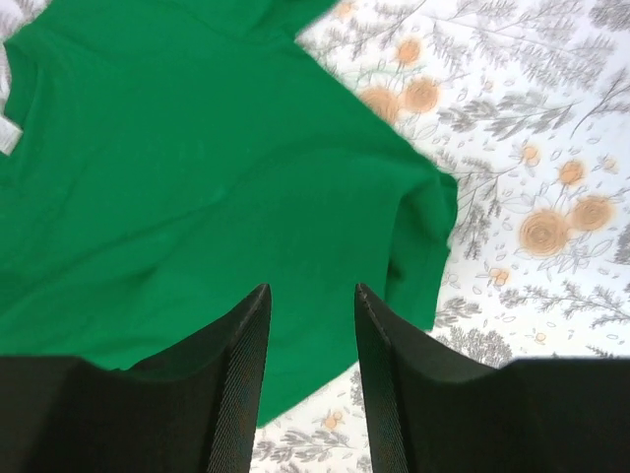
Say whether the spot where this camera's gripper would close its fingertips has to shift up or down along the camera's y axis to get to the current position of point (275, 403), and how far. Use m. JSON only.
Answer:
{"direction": "down", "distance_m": 0.144}

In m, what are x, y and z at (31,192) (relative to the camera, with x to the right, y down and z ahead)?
(-0.297, -0.050, 0.399)

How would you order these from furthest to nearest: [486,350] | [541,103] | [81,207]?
1. [81,207]
2. [486,350]
3. [541,103]

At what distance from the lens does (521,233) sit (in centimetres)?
33.7

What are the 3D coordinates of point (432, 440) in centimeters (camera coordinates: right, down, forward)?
(1.8, 3.0, 5.7)

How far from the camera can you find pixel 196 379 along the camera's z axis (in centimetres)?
5.9

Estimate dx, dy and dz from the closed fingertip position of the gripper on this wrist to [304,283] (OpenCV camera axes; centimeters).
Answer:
(-0.9, 2.1, 22.0)

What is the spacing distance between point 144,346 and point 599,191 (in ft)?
1.488

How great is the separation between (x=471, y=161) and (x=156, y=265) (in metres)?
0.315

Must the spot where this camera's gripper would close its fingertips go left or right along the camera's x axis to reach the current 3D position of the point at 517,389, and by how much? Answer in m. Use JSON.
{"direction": "right", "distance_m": 0.020}

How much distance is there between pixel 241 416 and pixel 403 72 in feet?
1.056

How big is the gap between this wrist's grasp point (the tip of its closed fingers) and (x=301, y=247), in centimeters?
21.7

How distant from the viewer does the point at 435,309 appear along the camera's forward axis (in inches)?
13.94

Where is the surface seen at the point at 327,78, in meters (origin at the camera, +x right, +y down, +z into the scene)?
(0.011, -0.144, 0.342)

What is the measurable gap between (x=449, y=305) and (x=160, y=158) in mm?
307

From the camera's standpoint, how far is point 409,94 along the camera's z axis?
33.6cm

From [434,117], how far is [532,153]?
88mm

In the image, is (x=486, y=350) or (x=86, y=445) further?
(x=486, y=350)

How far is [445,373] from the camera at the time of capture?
66 mm

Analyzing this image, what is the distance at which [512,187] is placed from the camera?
0.333 m

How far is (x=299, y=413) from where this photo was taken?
1.275 ft

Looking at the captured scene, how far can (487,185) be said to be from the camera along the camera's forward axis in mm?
336

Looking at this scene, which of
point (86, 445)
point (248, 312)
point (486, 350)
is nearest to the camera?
point (86, 445)

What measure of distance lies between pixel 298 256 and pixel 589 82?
28.6 cm

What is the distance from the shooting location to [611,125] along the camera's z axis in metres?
0.316

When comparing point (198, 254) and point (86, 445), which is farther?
point (198, 254)

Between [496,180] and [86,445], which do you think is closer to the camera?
[86,445]
